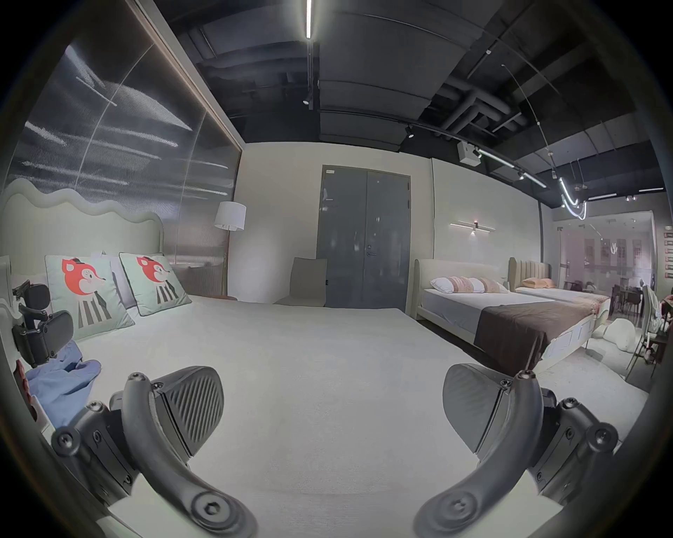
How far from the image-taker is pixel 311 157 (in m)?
2.82

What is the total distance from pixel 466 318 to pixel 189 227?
121.01 inches

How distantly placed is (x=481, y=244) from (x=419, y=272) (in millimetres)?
1580

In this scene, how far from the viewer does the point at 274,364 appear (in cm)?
53.7

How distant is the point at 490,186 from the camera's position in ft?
10.10

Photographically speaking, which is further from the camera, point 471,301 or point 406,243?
point 406,243

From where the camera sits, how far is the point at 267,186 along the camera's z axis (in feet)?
9.14

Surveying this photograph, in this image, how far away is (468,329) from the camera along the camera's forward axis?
1.63 meters

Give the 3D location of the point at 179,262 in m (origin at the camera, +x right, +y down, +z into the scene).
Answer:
(-1.615, -0.076, 1.643)

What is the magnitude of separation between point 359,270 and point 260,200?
6.107ft

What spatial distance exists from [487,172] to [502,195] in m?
0.62

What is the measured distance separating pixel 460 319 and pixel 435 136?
3.38 metres

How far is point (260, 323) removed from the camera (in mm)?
902

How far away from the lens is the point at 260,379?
45.1cm

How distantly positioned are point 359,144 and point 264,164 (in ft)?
5.18

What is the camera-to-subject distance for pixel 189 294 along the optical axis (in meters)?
1.83

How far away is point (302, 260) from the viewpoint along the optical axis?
210.8 cm

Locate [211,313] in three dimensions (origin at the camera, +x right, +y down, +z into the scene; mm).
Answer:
(-689, 237, 943)

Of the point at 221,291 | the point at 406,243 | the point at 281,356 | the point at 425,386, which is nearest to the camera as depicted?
the point at 425,386

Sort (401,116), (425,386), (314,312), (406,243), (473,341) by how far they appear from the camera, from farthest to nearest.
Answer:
(406,243) > (401,116) > (473,341) > (314,312) > (425,386)

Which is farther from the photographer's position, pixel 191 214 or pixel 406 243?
pixel 406 243

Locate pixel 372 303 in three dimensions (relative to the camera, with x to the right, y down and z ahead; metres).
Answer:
(0.561, 0.520, 3.013)

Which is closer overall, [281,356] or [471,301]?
[281,356]
